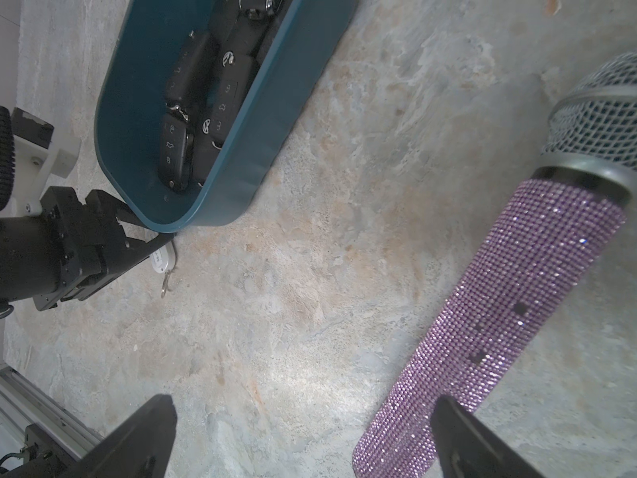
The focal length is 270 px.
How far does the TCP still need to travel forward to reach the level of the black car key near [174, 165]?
roughly 20.9 cm
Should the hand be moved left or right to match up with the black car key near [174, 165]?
left
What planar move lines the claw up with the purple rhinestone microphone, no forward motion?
right 12.4 cm and up 8.3 cm
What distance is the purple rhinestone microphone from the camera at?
roughly 10.6 cm
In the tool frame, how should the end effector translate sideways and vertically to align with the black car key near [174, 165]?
left 12.8 cm and up 4.0 cm
